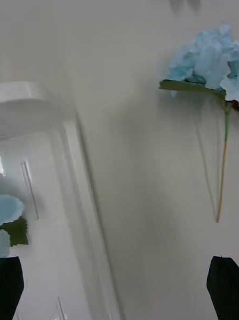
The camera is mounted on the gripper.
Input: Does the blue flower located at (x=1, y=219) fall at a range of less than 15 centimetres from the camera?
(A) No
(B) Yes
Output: A
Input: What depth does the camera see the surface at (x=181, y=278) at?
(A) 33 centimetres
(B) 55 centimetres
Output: A
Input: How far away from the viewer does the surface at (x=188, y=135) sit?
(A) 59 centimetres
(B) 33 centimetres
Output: B
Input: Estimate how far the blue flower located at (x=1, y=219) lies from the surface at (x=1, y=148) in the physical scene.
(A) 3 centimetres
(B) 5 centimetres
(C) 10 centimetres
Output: C
